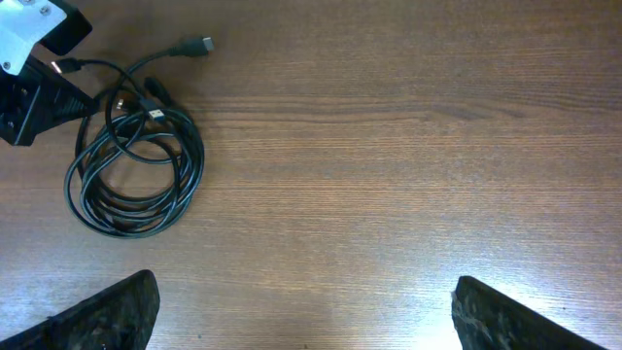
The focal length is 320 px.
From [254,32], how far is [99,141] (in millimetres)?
218

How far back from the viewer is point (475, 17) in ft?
1.10

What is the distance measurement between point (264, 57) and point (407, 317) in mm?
320

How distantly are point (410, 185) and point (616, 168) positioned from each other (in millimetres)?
199

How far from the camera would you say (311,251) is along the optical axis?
0.34 m

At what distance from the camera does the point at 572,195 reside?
0.31 m

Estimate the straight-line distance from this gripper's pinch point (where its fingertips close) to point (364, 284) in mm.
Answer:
254

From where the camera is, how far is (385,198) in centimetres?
33.2

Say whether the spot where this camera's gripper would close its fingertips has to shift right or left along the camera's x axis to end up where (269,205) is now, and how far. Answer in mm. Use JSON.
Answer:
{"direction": "left", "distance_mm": 42}

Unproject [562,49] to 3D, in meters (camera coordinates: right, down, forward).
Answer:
(0.262, -0.129, 0.323)

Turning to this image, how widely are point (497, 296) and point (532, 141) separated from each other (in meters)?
0.31

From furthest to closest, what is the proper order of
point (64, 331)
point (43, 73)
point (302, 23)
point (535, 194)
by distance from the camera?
point (302, 23) > point (535, 194) > point (43, 73) > point (64, 331)

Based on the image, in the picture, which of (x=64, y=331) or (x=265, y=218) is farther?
(x=265, y=218)

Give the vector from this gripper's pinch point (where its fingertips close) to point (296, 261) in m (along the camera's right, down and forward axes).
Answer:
(-0.012, 0.059, 0.244)

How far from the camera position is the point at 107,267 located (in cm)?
36.3

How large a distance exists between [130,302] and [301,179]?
0.879 ft

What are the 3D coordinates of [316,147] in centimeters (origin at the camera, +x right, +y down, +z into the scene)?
(0.9, -2.9, 34.5)

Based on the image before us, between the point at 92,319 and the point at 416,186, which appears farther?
the point at 416,186

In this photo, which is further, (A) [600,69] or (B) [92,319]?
(A) [600,69]

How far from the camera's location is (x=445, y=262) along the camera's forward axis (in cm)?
32.1

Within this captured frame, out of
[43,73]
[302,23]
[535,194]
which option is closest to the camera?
[43,73]

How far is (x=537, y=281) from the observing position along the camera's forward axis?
0.31 m

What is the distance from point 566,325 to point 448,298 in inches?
4.37

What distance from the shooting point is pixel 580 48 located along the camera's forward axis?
321mm

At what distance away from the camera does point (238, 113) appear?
1.174 feet

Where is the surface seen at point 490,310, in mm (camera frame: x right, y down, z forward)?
(44, 33, 76)

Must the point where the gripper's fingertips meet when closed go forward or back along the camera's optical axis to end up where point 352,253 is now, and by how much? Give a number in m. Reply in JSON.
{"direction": "forward", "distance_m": 0.238}
